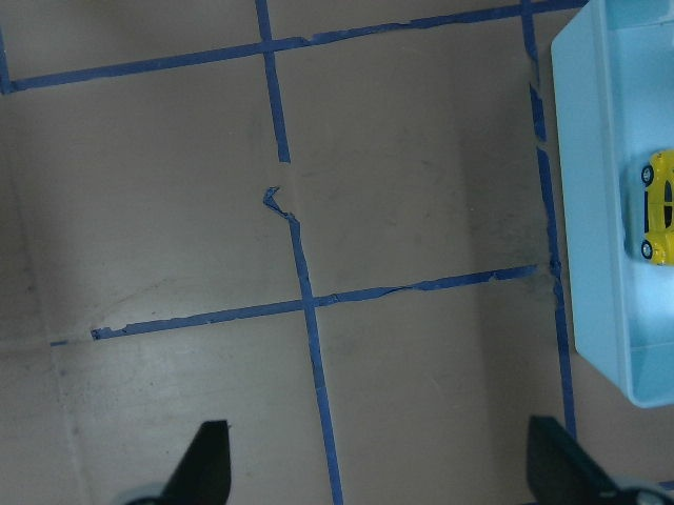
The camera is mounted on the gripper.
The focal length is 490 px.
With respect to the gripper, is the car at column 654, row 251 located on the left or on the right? right
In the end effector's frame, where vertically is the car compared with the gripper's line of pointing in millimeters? up by 33 mm
